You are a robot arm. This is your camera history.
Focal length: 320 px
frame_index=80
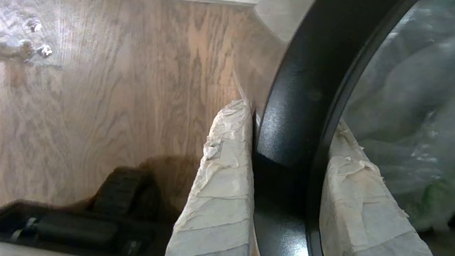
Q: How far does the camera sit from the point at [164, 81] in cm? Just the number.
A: 56.0
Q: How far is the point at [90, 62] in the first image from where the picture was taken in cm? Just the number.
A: 57.4
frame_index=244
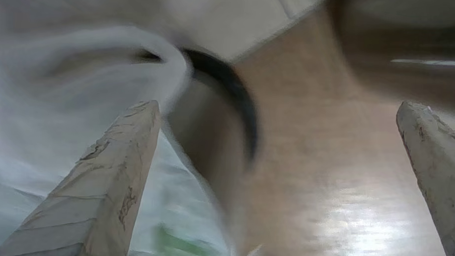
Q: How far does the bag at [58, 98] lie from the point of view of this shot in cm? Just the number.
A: 46.7
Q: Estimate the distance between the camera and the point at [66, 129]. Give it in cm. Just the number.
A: 46.9
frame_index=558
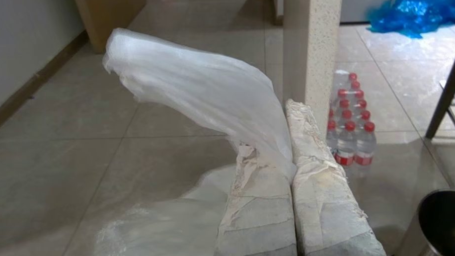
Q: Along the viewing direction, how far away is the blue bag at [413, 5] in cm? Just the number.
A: 196.4
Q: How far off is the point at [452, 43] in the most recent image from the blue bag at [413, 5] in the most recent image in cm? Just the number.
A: 34.5
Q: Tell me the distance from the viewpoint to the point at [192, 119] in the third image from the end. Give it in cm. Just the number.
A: 57.1
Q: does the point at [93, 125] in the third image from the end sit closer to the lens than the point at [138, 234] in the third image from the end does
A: no
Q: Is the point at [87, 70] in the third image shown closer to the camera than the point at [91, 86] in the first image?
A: no
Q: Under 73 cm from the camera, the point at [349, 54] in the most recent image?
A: no
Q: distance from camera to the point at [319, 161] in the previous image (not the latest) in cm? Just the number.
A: 46.3
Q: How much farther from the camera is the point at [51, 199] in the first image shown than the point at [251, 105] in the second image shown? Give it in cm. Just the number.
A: 21.9
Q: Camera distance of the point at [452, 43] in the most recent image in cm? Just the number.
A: 183.6
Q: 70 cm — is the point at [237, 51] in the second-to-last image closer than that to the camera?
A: yes
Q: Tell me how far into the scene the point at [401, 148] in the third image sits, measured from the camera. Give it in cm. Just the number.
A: 117.8
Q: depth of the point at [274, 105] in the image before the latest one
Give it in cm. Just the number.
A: 45.0
